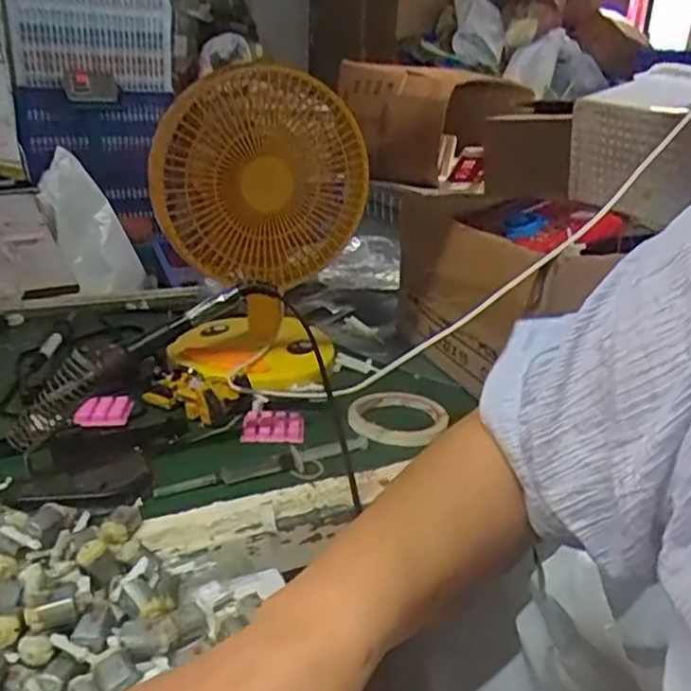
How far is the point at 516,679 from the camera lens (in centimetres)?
85.2

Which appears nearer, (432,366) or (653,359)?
(653,359)

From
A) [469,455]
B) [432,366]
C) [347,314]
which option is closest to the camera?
[469,455]

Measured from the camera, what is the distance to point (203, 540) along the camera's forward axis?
0.495m

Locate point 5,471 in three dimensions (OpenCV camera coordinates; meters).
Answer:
(-0.283, 0.105, 0.570)

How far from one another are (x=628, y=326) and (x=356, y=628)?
0.579ft

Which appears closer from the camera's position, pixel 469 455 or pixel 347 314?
pixel 469 455

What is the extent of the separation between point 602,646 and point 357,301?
1.663ft

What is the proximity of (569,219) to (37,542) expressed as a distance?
64.8cm

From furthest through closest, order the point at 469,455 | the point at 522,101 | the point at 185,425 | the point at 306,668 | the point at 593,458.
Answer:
the point at 522,101
the point at 185,425
the point at 469,455
the point at 593,458
the point at 306,668

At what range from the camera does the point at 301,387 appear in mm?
744

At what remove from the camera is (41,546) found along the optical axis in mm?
451

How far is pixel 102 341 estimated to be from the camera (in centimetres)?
87.9

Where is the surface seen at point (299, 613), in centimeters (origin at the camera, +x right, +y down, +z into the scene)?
(-1.9, 11.0, 28.0)

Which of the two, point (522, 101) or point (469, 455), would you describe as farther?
point (522, 101)

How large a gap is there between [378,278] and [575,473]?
26.00 inches

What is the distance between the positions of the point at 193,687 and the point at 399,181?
1677 mm

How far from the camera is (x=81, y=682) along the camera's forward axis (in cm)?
37.8

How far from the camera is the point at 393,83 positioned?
1.785 metres

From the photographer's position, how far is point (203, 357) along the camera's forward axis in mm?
753

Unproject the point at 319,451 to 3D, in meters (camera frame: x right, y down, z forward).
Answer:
(-0.023, 0.094, 0.612)

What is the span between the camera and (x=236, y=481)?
1.920 ft

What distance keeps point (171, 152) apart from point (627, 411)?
489 millimetres
